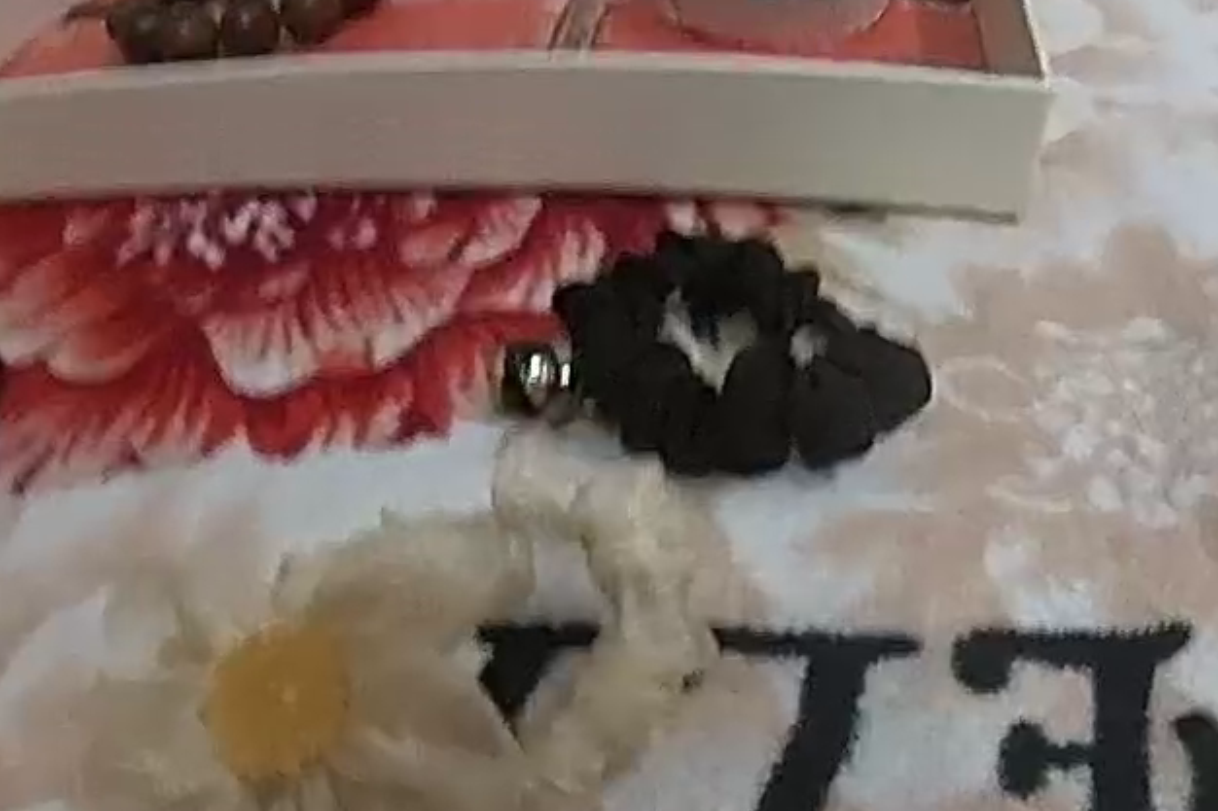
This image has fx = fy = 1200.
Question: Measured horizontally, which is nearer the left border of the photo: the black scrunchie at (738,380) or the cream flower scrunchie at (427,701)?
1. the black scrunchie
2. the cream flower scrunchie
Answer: 2. the cream flower scrunchie

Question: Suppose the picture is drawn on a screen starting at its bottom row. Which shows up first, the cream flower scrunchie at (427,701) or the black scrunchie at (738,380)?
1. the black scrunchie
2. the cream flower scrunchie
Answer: 2. the cream flower scrunchie

